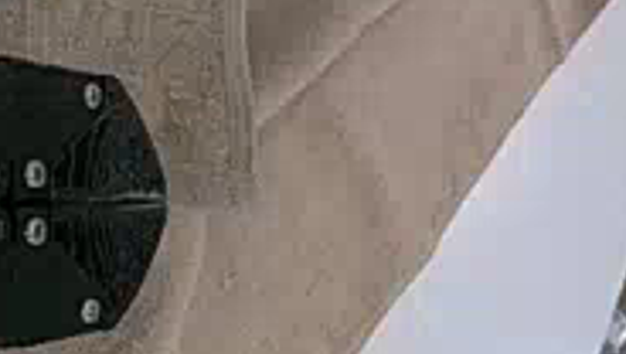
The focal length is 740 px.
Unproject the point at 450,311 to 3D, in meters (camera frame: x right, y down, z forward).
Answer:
(0.082, 0.079, 0.426)

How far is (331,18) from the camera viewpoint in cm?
33.7

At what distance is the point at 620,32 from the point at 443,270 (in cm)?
28.2

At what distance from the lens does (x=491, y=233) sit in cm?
45.3

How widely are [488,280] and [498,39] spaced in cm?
15.0

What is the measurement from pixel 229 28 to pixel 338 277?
0.13 meters

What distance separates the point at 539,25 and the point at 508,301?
0.18 m

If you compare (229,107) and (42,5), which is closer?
(42,5)

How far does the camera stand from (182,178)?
29.5 cm

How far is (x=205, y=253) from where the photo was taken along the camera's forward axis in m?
0.31

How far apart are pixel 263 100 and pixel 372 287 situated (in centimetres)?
11.8

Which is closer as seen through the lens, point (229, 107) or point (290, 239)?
point (229, 107)

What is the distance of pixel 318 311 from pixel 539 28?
0.25 meters

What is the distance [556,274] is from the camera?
508 mm

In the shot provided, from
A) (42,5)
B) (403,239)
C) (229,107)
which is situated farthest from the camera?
(403,239)

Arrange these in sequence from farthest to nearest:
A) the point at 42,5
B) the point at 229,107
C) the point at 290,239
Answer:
the point at 290,239
the point at 229,107
the point at 42,5

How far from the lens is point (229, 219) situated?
0.32m

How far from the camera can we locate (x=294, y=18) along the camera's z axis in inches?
12.92

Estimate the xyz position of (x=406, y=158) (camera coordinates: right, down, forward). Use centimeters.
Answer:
(5.0, -1.0, 38.7)

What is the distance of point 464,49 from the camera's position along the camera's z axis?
0.42 metres

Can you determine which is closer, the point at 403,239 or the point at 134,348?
the point at 134,348

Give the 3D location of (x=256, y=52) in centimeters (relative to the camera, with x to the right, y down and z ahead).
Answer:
(-2.2, -5.2, 31.5)

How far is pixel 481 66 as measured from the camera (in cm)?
43.7
